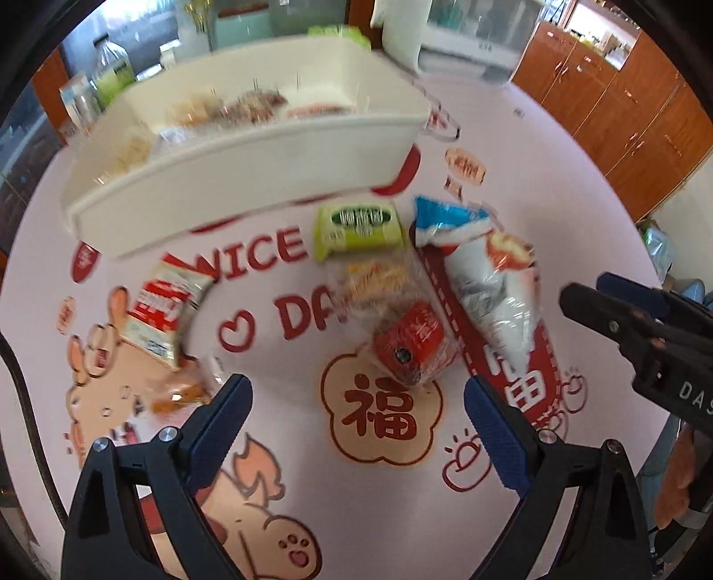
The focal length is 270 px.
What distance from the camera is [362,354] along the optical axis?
0.18 m

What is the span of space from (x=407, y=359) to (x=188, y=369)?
0.15 meters

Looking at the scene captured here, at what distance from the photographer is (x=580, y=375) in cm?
19.1

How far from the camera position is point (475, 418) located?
0.09 m

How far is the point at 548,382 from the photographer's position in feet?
0.61

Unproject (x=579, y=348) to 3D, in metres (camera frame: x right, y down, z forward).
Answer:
(0.224, 0.045, 0.202)

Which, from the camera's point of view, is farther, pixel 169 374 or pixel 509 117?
pixel 509 117

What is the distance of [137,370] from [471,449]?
25.6cm

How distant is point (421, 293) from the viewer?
0.572 feet

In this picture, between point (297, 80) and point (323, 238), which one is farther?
point (297, 80)

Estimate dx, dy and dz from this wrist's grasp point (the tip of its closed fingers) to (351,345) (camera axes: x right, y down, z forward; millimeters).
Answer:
(-2, -6, 53)

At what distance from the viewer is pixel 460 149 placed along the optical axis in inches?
10.87

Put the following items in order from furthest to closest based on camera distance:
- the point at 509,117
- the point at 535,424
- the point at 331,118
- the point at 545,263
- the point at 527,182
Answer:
the point at 509,117
the point at 527,182
the point at 545,263
the point at 535,424
the point at 331,118

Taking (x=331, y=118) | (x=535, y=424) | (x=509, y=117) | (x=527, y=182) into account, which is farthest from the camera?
(x=509, y=117)

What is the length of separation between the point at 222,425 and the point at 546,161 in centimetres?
48.7

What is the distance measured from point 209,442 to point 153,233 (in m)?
0.19

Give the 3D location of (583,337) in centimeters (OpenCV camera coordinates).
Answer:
(23.3, 3.6, 20.6)

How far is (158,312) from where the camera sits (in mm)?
157

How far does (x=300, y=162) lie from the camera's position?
0.17m

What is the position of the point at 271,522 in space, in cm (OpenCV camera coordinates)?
(-5.5, 14.6, 13.3)

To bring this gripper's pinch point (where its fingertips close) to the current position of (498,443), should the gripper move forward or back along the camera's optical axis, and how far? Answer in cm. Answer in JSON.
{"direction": "back", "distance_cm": 5.9}

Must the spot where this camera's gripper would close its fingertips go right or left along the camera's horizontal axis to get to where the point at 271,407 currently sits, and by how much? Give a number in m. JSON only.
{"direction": "left", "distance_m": 0.054}

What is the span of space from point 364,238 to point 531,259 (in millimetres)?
117

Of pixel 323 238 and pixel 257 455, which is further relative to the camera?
pixel 323 238

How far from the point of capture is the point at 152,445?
57mm

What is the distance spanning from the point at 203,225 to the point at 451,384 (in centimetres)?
23.5

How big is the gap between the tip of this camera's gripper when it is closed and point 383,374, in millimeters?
53
